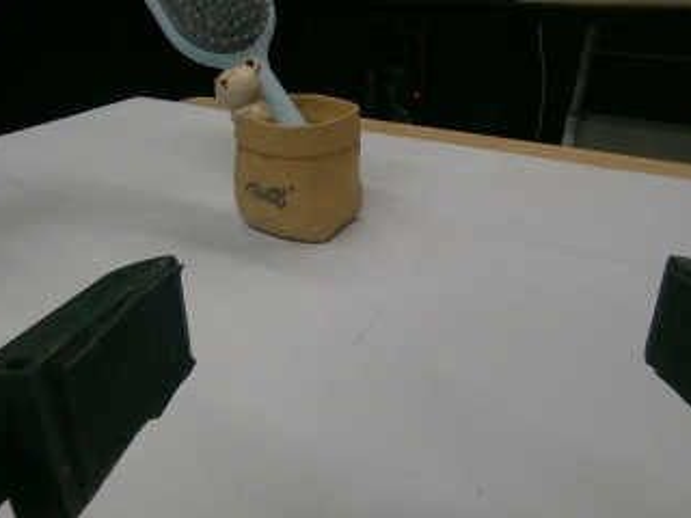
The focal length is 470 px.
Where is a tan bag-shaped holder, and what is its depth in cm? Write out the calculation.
Position in the image: (296, 160)
Opposite edges: (236, 168), (357, 168)
Size in the image = 357 - 236 = 121 px
Physical size ≈ 7.6 cm
Distance from the camera = focal length · physical size / size in the image = 470 · 7.6 / 121 = 29.5 cm
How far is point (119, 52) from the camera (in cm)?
110.0
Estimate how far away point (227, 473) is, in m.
0.167
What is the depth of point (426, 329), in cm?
23.0
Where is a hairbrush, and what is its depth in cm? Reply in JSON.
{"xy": [217, 29], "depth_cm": 28.0}
